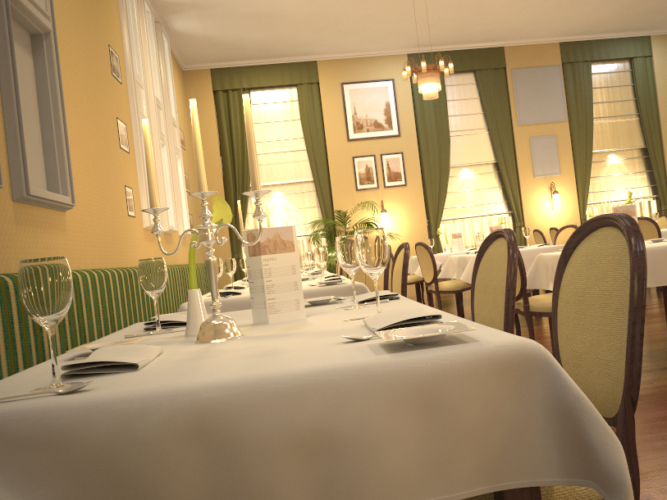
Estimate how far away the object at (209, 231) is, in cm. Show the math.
Edge pixels: (209, 191), (219, 341)
Real size ≈ 41.1 cm
Apparent size = √((219 − 209)² + (341 − 191)²) = 150 px
Focal length ≈ 730 px
Distance = focal length × real size / apparent size = 730 × 41.1 / 150 = 200.0 cm
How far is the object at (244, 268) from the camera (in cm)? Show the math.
Edge pixels: (241, 258), (245, 282)
Real size ≈ 23.2 cm
Apparent size = √((245 − 241)² + (282 − 258)²) = 24 px
Distance = focal length × real size / apparent size = 730 × 23.2 / 24 = 705.7 cm
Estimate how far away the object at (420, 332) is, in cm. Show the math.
Edge pixels: (381, 339), (473, 326)
Real size ≈ 16.7 cm
Apparent size = √((473 − 381)² + (339 − 326)²) = 93 px
Distance = focal length × real size / apparent size = 730 × 16.7 / 93 = 131.1 cm
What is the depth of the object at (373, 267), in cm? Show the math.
Edge pixels: (371, 228), (379, 312)
Real size ≈ 21.0 cm
Apparent size = √((379 − 371)² + (312 − 228)²) = 84 px
Distance = focal length × real size / apparent size = 730 × 21.0 / 84 = 182.5 cm
